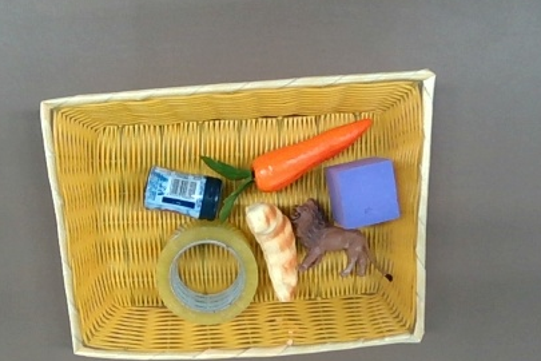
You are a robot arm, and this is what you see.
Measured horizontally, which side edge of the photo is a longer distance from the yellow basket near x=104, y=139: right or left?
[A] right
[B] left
A
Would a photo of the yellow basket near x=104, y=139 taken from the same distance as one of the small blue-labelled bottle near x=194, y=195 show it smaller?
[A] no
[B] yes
A
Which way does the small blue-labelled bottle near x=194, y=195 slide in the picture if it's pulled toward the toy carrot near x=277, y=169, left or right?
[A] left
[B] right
B
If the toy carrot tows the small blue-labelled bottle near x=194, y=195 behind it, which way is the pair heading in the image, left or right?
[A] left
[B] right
B
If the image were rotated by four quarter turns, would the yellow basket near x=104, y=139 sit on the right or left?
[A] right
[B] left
B
